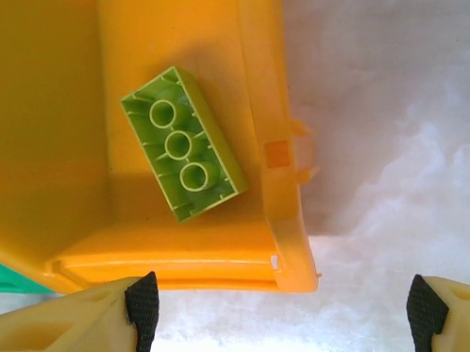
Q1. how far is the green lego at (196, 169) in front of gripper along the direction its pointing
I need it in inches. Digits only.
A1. 3.2

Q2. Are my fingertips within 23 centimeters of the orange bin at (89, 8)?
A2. Yes.

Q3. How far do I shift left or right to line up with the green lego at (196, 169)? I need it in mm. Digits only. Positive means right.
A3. -38

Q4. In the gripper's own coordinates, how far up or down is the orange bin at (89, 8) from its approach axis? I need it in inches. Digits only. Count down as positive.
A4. -2.3

